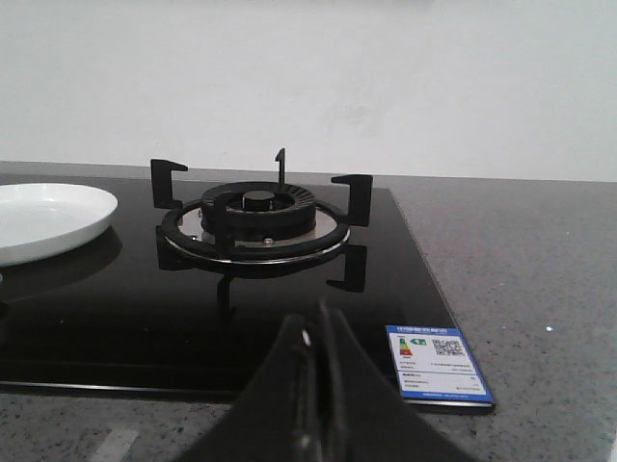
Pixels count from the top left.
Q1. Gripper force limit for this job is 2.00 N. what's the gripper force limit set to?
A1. 2.00 N

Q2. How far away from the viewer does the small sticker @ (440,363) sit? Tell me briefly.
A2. The distance from the camera to the small sticker @ (440,363) is 26.6 centimetres.

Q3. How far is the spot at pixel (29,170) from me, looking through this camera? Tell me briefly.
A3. The spot at pixel (29,170) appears at a camera distance of 68.1 centimetres.

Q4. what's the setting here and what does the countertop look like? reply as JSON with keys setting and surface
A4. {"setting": "kitchen counter", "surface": "grey speckled countertop"}

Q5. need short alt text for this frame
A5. Black gas stove with white dish

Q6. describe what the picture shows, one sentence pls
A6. A black gas hob with a round burner and pan supports sits on a grey speckled counter, with a white dish at the left and an energy label on the hob's front right corner.

